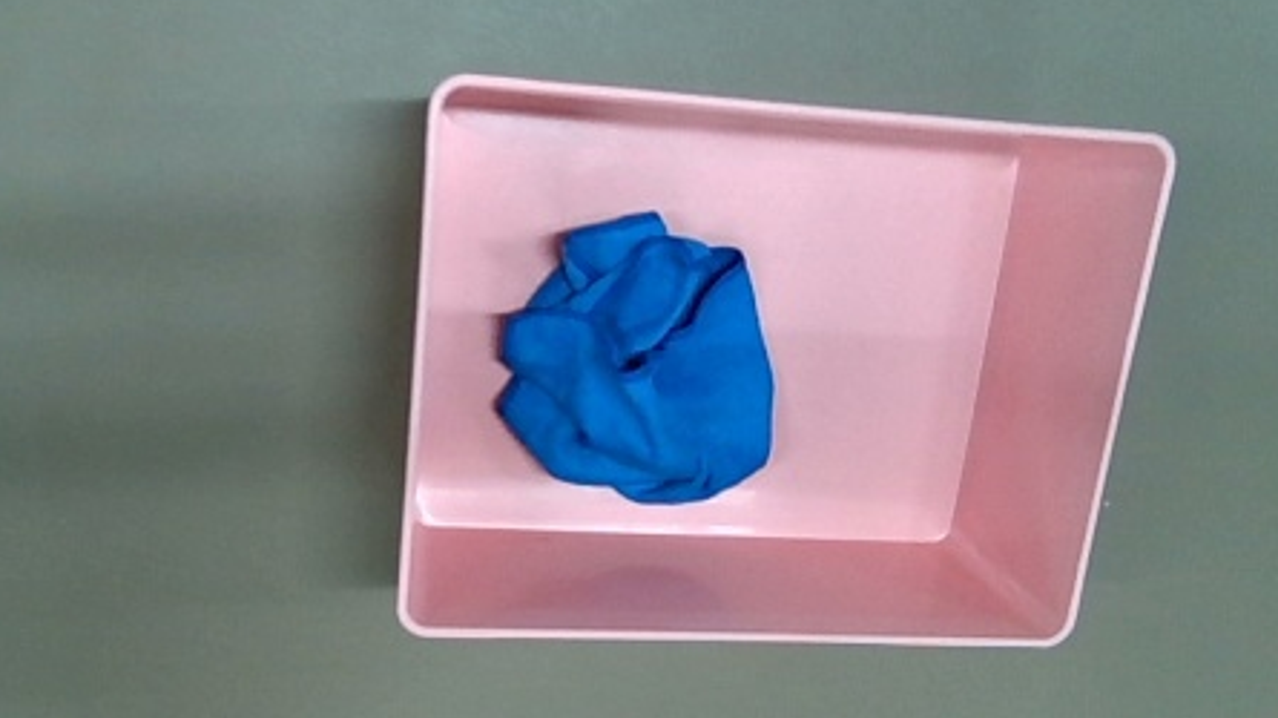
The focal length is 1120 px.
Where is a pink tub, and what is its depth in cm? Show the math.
Location: (949, 265)
Opposite edges: (414, 354), (1122, 397)
Apparent size = sqrt((1122 - 414)^2 + (397 - 354)^2) = 709 px
Actual size ≈ 33.4 cm
Distance from the camera = focal length * actual size / apparent size = 1120 * 33.4 / 709 = 52.8 cm
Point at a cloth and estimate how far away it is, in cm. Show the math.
Location: (636, 394)
Opposite edges: (630, 498), (645, 214)
Apparent size = sqrt((645 - 630)^2 + (498 - 214)^2) = 284 px
Actual size ≈ 14.6 cm
Distance from the camera = focal length * actual size / apparent size = 1120 * 14.6 / 284 = 57.6 cm
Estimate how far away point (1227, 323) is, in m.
0.602
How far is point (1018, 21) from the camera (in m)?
0.549
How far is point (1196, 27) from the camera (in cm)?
55.8
